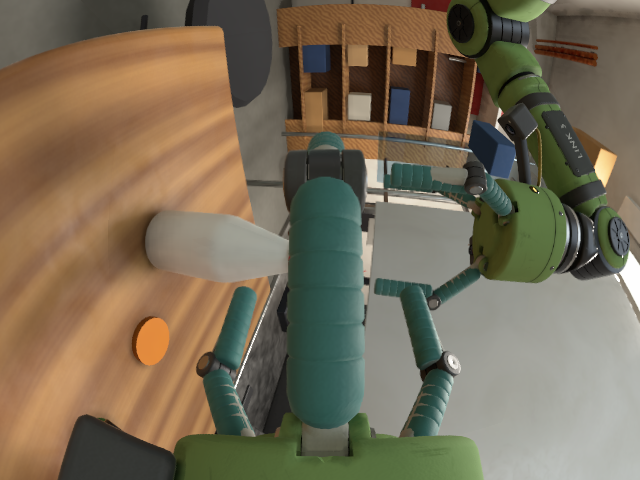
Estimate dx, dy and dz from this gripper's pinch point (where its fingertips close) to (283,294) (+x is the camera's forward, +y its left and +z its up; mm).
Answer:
(1106, 175, -246)

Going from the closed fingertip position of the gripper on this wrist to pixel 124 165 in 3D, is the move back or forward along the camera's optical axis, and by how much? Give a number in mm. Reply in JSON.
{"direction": "forward", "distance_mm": 21}

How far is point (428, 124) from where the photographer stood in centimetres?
225.0

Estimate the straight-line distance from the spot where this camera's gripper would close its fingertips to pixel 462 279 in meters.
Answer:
0.130

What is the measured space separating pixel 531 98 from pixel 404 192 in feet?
4.657

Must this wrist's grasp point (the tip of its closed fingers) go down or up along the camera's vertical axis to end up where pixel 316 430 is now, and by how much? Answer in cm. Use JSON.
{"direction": "down", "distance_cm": 2.3}

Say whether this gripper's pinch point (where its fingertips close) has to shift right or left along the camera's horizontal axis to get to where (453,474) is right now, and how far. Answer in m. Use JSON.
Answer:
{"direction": "right", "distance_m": 0.019}

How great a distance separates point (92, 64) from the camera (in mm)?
100

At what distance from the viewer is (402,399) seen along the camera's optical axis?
1.964 ft

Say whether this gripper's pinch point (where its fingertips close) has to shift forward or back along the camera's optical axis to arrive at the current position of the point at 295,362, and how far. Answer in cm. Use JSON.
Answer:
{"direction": "back", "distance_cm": 9.2}

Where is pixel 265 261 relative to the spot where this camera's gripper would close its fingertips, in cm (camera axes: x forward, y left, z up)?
(4.4, 4.0, -0.5)

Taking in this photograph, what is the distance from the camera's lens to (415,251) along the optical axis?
3.371 ft

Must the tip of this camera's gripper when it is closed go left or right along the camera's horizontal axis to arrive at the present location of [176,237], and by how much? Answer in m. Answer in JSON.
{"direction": "left", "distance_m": 0.108}

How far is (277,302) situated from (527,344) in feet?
3.345

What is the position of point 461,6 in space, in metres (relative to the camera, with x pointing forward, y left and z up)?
(0.192, -0.160, 0.263)

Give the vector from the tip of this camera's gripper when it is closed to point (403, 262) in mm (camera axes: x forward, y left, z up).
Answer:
(852, -312, -76)

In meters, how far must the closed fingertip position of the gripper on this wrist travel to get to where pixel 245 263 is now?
0.069

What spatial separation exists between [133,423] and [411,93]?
2.980 m

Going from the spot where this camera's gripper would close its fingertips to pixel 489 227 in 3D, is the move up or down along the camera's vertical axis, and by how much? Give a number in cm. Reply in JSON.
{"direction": "up", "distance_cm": 1.9}

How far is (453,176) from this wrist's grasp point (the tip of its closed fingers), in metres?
0.084
